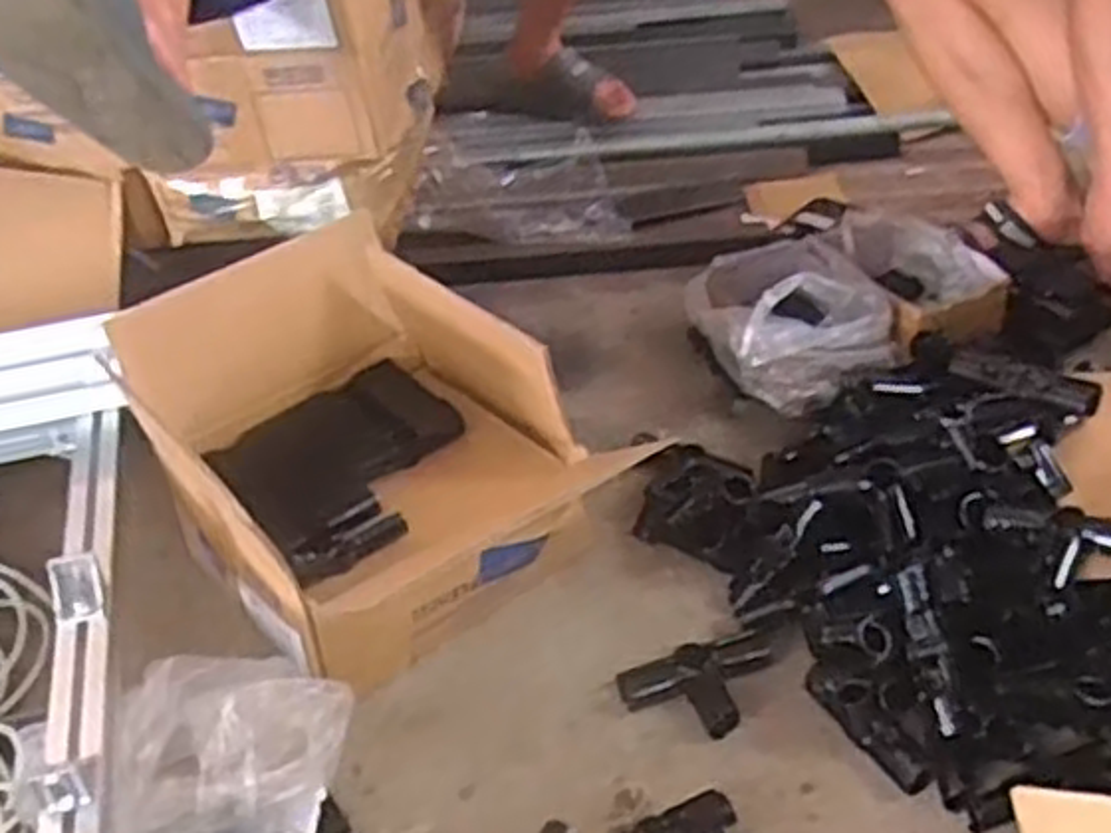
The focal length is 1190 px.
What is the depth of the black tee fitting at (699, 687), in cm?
99.8
